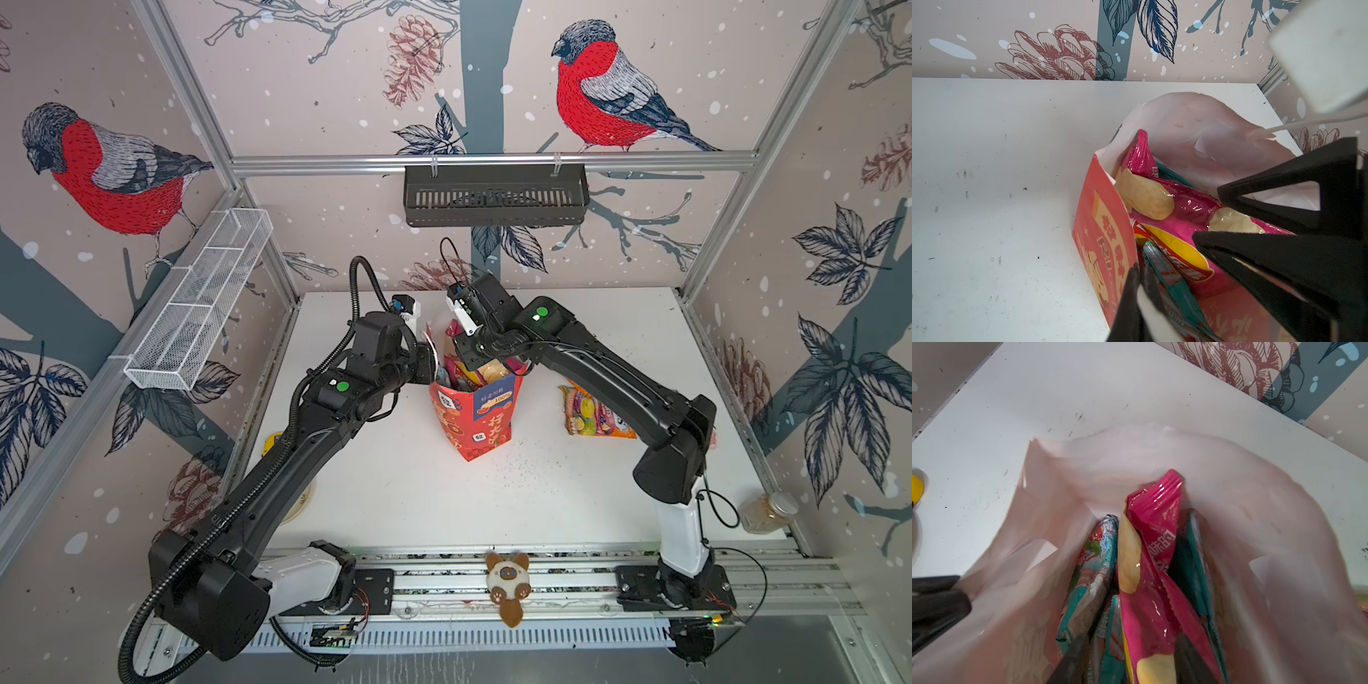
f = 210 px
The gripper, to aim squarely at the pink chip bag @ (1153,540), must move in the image up.
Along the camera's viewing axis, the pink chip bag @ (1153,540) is 14 cm out.
